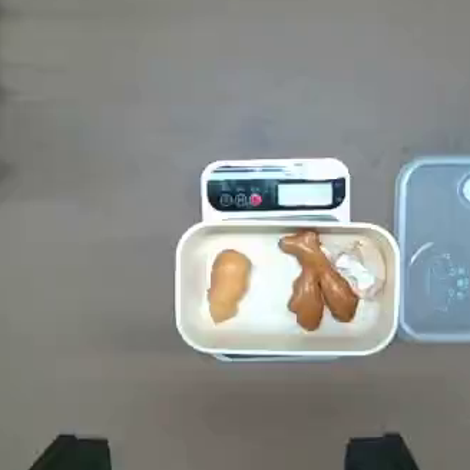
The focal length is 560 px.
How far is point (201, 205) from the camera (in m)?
0.576
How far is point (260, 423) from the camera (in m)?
0.600
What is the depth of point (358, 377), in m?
0.595
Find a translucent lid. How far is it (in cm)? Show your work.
Position in the image: (452, 199)
Edge pixels: (452, 156), (452, 341)
Apparent size = 341 - 156 = 185 px
Physical size ~ 19.3 cm
Distance = focal length * physical size / apparent size = 560 * 19.3 / 185 = 58.4 cm
